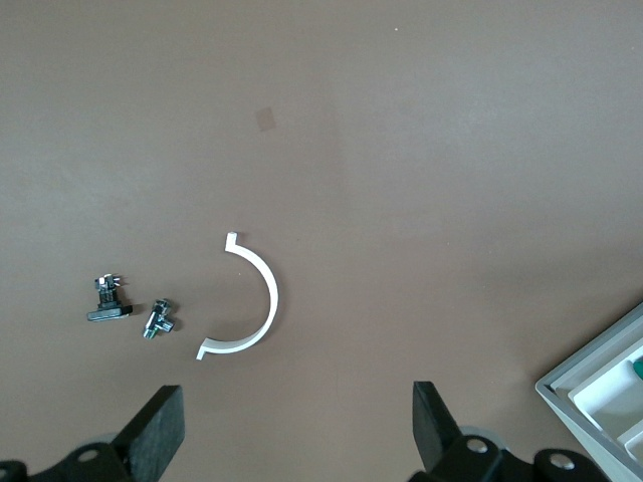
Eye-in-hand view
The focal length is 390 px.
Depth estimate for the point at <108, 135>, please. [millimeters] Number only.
547

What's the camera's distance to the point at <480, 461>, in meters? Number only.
0.098

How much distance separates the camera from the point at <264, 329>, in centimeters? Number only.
56.8

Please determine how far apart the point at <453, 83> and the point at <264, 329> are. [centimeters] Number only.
43.8

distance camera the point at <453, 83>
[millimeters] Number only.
535

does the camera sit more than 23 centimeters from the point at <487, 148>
yes

